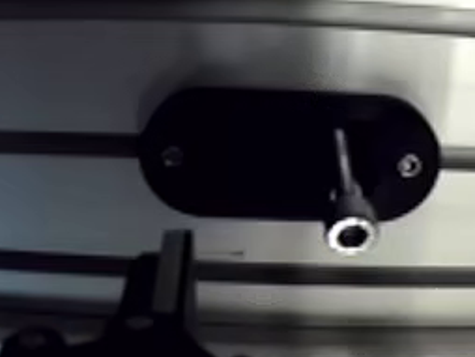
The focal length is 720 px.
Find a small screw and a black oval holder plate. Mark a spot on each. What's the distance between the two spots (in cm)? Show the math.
Small screw: pixel (408, 165), depth ≈ 24.3 cm
Black oval holder plate: pixel (238, 152), depth ≈ 24.1 cm
Difference in the image plane ≈ 5.9 cm
Depth difference = 24.3 - 24.1 = 0.2 cm
Straight-line distance = √(difference in the image plane² + depth difference²) = √(5.9² + 0.2²) = 5.9 cm
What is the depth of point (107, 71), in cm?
24.5
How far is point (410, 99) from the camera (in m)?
0.245
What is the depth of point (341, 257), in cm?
26.8
